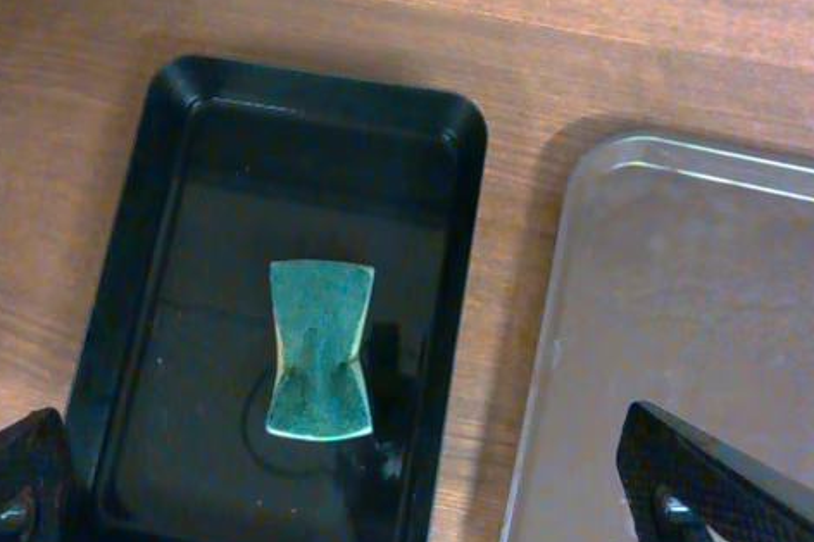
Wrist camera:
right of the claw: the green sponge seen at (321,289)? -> No
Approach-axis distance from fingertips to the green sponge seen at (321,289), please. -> 18.3 cm along the approach axis.
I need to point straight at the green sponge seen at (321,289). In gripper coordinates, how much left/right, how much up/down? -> You'd move 1.3 cm to the left and 8.1 cm down.
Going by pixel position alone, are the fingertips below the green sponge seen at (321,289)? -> Yes.
